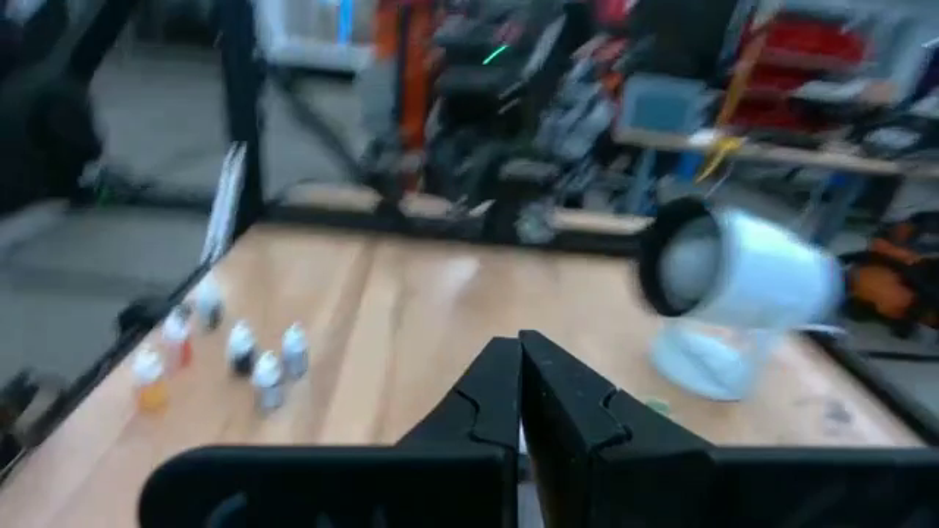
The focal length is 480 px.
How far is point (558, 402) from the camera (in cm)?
7.2
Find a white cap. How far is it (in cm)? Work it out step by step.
Pixel: (148, 361)
Edges: (141, 347), (153, 382)
Apparent span = √((153 − 141)² + (382 − 347)²) = 37 px
True span ≈ 2.8 cm
Depth = focal length × true span ÷ apparent span = 480 × 2.8 ÷ 37 = 36.3 cm
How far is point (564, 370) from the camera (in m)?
0.08
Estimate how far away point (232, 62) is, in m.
0.57
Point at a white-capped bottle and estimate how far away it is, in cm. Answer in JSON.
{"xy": [295, 357], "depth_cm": 40.2}
